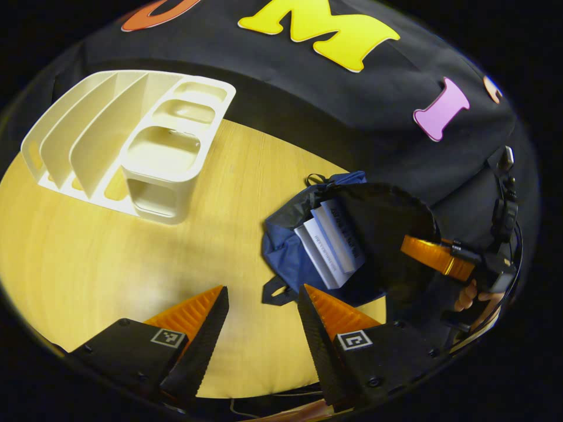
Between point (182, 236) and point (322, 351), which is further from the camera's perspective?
point (182, 236)

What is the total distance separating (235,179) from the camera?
32.3 cm

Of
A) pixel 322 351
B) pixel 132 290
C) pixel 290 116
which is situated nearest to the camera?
pixel 322 351

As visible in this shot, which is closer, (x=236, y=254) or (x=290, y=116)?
(x=236, y=254)

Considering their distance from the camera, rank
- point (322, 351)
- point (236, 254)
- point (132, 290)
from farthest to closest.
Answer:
point (236, 254), point (132, 290), point (322, 351)

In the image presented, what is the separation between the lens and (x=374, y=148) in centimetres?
53.1

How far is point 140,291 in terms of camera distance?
0.518 feet

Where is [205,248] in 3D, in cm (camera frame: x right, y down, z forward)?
(-10.3, 5.9, 23.4)

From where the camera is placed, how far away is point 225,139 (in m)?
0.364

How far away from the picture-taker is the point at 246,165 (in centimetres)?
35.6

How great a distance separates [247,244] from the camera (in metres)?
0.275

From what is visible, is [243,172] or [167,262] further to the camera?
[243,172]

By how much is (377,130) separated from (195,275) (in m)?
0.606

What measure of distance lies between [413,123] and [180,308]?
684mm

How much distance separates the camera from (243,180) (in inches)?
13.08

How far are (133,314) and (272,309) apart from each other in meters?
0.197

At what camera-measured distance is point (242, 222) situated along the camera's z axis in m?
0.288

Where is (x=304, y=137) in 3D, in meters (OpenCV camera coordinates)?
(0.073, -0.255, 0.525)

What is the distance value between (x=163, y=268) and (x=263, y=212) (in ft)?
0.635

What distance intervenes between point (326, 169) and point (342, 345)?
547 mm

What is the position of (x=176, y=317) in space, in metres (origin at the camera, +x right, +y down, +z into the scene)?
(-0.058, 0.069, 0.076)

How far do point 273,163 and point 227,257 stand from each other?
0.859ft

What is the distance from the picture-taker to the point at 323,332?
0.076m
